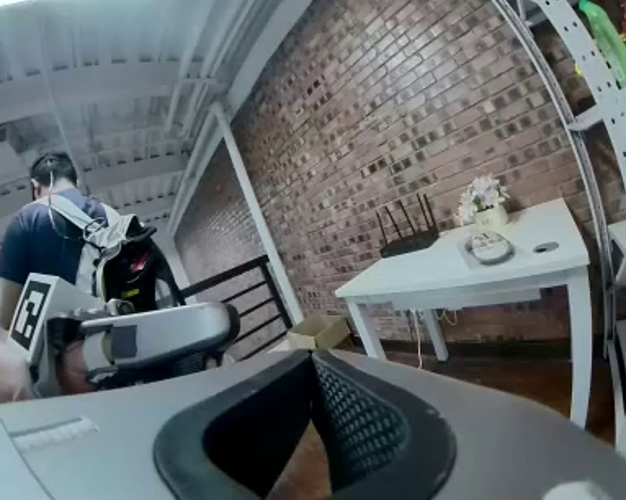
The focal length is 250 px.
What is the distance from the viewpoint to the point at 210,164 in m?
3.003

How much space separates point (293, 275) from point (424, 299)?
5.586 ft

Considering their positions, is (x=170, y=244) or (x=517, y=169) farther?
(x=170, y=244)

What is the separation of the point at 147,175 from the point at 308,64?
3.052 meters

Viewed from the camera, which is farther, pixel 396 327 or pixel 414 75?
pixel 396 327

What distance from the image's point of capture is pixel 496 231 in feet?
2.564

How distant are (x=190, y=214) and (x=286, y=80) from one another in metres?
3.441

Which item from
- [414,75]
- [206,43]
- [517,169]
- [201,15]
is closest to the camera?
[517,169]

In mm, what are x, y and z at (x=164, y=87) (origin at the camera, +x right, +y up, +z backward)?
(-1306, 1395, -1691)

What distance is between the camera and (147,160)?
3182 millimetres

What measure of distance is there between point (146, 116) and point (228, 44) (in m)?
1.602

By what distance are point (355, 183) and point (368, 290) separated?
828 millimetres

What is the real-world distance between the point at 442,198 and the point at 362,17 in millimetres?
1076

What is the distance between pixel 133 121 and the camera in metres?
2.295

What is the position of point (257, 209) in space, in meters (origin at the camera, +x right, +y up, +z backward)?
(-0.493, 0.353, -2.135)

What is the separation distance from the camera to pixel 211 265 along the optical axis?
4.144 m

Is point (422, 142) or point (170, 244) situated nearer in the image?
point (422, 142)

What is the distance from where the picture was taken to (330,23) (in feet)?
3.712

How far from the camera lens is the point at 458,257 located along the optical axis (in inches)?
28.52

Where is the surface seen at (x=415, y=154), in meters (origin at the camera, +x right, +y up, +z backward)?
(0.517, 0.472, -1.125)

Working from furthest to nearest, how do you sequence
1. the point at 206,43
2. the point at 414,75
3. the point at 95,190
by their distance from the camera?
the point at 95,190, the point at 206,43, the point at 414,75

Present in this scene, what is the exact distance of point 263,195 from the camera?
2258 mm

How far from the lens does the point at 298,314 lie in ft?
7.351
